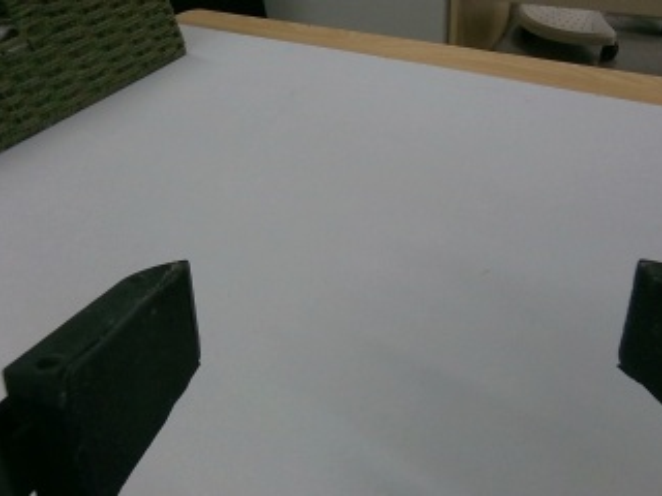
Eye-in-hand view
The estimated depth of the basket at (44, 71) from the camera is 419 millimetres.
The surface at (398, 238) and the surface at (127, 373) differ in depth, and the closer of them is the surface at (127, 373).
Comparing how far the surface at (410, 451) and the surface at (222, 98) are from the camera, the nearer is the surface at (410, 451).
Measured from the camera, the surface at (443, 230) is 270 millimetres away.
